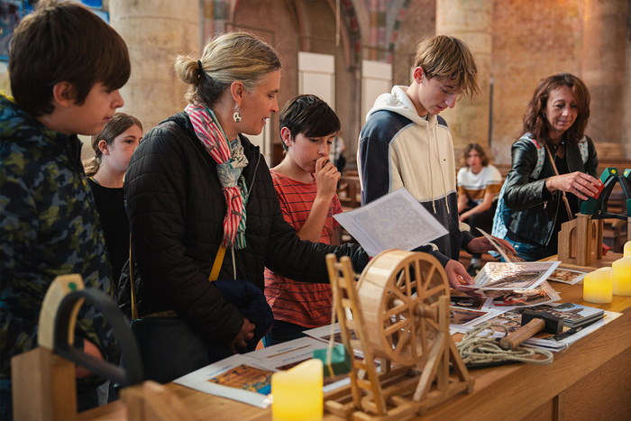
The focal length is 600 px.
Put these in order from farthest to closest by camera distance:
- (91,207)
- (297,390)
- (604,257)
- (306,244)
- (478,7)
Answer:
(478,7) > (604,257) > (306,244) > (91,207) > (297,390)

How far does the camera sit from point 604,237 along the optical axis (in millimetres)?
6406

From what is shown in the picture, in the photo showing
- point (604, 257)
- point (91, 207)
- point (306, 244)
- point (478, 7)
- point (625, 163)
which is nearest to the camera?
point (91, 207)

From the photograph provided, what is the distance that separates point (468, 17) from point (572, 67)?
5.96 meters

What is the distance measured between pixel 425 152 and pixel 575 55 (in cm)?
1118

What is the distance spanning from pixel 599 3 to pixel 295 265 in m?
10.0

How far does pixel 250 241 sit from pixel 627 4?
10494 mm

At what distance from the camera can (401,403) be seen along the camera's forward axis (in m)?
1.21

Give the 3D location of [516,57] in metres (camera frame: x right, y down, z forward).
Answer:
(4.14, -3.17, 12.41)

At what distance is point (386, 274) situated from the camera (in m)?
1.18

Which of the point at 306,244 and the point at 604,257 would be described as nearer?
the point at 306,244

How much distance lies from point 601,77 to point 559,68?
198cm

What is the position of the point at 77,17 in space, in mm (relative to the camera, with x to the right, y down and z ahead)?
(-489, -396, 1232)

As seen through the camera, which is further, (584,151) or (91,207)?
(584,151)

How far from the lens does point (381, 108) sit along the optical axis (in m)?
2.23

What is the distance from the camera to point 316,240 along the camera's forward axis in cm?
227

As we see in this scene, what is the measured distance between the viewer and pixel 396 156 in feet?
7.07

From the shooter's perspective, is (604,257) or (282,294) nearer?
(282,294)

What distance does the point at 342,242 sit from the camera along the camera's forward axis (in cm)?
743

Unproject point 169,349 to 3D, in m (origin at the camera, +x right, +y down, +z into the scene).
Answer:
(-0.39, 0.37, 1.61)

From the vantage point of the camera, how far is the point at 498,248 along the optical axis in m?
2.20

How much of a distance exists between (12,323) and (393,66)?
14.5 metres

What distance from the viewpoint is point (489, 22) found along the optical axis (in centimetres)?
730
